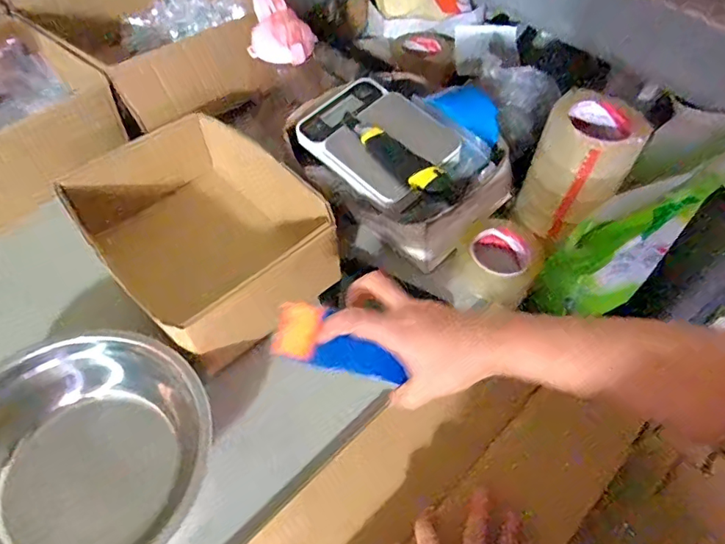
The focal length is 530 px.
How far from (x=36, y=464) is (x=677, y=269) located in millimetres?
792

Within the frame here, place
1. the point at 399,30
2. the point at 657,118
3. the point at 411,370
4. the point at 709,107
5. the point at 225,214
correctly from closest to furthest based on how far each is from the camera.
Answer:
the point at 411,370 < the point at 709,107 < the point at 657,118 < the point at 225,214 < the point at 399,30

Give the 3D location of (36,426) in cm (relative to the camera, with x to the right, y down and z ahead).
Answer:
(-33.2, 15.7, 55.0)

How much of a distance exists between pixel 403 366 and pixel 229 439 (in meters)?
0.29

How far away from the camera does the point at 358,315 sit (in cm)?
44.2

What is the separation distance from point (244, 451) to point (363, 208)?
13.15 inches

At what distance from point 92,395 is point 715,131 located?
705mm

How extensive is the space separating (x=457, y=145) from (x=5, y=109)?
699mm

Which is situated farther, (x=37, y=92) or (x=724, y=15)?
(x=37, y=92)

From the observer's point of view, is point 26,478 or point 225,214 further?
point 225,214

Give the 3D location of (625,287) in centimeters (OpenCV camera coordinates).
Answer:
(39.5, 2.4, 78.2)

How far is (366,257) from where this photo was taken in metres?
0.72

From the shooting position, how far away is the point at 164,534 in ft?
1.85

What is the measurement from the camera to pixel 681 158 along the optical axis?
594 mm

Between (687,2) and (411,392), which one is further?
(687,2)

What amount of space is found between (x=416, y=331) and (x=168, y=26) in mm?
856

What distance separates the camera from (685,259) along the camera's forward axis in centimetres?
68.0

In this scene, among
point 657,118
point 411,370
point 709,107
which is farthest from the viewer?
point 657,118

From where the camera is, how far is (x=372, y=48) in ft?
3.23

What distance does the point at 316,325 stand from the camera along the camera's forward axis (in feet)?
1.47

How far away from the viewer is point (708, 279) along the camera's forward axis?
2.205ft

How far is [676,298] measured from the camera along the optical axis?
0.73 meters

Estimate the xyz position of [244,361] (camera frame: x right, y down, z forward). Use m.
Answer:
(-0.140, 0.106, 0.635)
